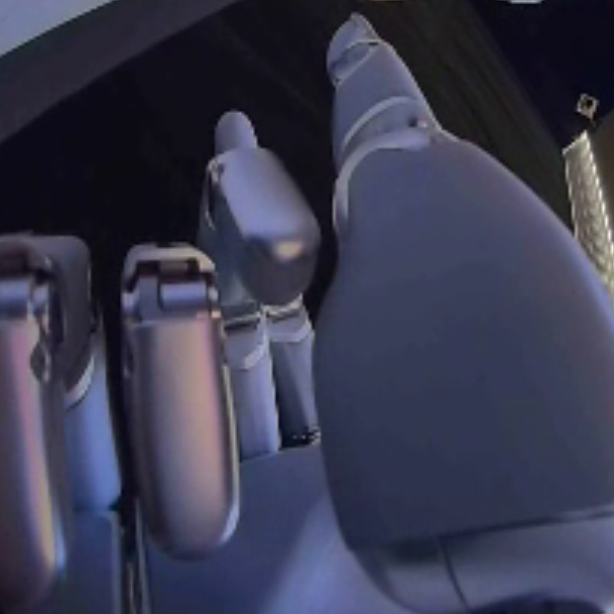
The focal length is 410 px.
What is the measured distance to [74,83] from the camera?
10.55 inches

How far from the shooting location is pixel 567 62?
241.5 centimetres

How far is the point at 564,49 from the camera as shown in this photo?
236.0 centimetres

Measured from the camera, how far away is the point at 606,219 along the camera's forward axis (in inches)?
91.70

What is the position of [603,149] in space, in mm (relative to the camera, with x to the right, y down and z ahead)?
(2297, -887, 2524)

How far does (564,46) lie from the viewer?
7.710 feet

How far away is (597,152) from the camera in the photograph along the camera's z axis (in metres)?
2.566

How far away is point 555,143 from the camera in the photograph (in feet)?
9.050

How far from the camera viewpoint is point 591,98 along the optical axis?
253.4 cm

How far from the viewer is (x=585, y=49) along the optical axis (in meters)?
2.313
